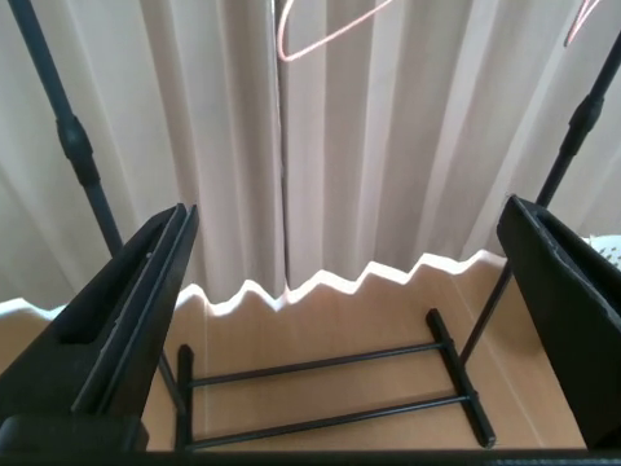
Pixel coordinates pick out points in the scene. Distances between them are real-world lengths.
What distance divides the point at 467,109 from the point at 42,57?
0.952 meters

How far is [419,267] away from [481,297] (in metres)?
0.228

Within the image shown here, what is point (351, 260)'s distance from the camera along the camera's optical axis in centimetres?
134.2

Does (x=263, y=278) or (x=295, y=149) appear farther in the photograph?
(x=263, y=278)

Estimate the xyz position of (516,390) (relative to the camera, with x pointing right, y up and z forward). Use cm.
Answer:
(58.0, -44.2, 117.1)

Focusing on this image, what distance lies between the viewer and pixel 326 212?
4.042 ft

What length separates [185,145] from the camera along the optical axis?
94.4cm

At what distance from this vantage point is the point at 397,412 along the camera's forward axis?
3.651 ft

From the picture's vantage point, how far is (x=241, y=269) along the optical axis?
1314mm

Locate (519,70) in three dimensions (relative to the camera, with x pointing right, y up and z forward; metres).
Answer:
(0.501, 0.390, 1.000)

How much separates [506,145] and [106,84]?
0.982 metres

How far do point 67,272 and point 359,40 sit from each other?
0.957 meters

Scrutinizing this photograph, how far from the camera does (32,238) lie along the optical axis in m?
1.090

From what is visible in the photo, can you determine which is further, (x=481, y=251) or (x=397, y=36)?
(x=481, y=251)

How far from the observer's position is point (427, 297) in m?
1.402

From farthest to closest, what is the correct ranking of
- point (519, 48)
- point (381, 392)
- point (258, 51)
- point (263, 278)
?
point (263, 278) → point (381, 392) → point (519, 48) → point (258, 51)

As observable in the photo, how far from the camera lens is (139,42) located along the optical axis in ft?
2.593

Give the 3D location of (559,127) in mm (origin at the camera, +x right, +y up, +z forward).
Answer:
(682, 289, 1140)

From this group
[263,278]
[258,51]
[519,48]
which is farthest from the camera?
[263,278]

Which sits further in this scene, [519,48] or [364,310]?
[364,310]

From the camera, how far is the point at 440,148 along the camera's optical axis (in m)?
1.089

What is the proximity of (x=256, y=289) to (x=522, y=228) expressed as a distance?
1230 millimetres

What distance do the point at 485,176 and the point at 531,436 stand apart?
71.1 centimetres
